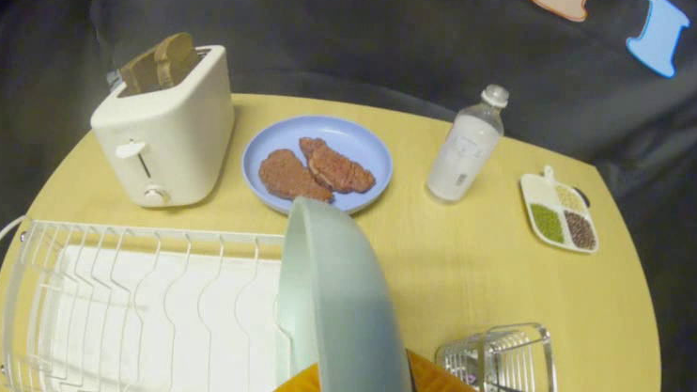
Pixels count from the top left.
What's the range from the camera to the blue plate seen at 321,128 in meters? 0.501 meters.
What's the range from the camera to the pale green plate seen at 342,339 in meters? 0.081 meters.
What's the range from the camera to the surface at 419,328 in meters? 0.297 meters.
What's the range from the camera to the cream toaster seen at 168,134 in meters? 0.287 meters.
